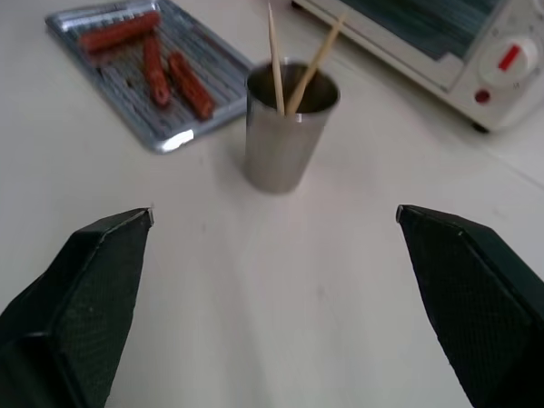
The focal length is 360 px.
Work out how far pixel (140, 220) is from the camera's viewpoint. -> 9.3 cm
Find the distance between the cup @ (287, 140) and the camera. -> 24.4 cm
Work out whether pixel (444, 91) or the tray @ (172, 140) is the more distant one. -> pixel (444, 91)
What's the as-the-crow-flies distance from pixel (301, 207) to the tray @ (172, 140)? -> 12.9 cm
Distance from the cup @ (287, 140) to pixel (160, 37)? -> 27.1 cm
Camera distance of pixel (262, 178)? -> 28.1 cm
Estimate depth: pixel (160, 37). -> 41.5 cm
